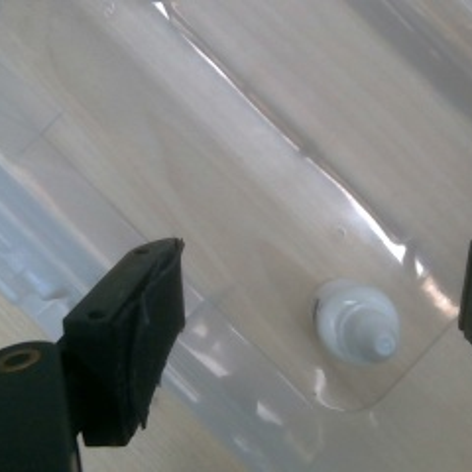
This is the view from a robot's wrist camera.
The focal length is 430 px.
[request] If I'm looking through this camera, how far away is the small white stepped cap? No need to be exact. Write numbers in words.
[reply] twenty centimetres
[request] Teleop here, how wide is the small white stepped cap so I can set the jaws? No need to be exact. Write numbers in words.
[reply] four centimetres
